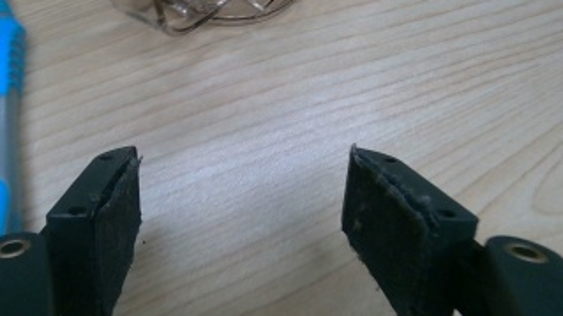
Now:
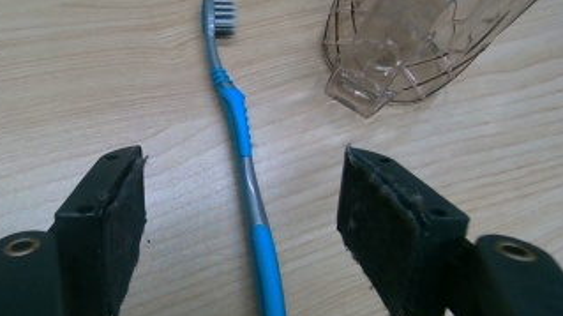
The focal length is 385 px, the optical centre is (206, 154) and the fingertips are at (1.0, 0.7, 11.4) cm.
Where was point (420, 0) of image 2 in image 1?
out of view
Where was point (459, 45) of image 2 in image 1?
out of view
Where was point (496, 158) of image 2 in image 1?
[358, 74]
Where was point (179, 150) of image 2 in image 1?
out of view
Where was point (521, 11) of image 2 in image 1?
out of view
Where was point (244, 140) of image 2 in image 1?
[2, 79]
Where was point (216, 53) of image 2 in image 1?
out of view
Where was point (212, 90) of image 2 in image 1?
out of view
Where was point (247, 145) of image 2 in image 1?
[7, 85]
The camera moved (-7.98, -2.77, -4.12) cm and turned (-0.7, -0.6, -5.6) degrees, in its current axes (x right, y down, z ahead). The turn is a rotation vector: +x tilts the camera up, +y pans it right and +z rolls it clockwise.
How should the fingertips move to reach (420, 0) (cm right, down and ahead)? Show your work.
In image 1: out of view, so can't triangulate
Depth by eye ~ 12.8 cm
Right of the camera = (x - centre x) * depth / focal length = (420 - 206) * 12.8 / 385 = 7.1 cm
Down from the camera = (y - centre y) * depth / focal length = (0 - 154) * 12.8 / 385 = -5.1 cm
From the fingertips = (right, down, depth) - fingertips = (7.1, -5.1, 12.8) - (1.0, 0.7, 11.4) = (6.1, -5.8, 1.4) cm
Between the fingers? no
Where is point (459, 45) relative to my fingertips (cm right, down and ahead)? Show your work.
In image 1: out of view, so can't triangulate
Depth by eye ~ 16.0 cm
Right of the camera = (x - centre x) * depth / focal length = (459 - 206) * 16.0 / 385 = 10.5 cm
Down from the camera = (y - centre y) * depth / focal length = (45 - 154) * 16.0 / 385 = -4.5 cm
From the fingertips = (right, down, depth) - fingertips = (10.5, -4.5, 16.0) - (1.0, 0.7, 11.4) = (9.5, -5.2, 4.6) cm
Between the fingers? no
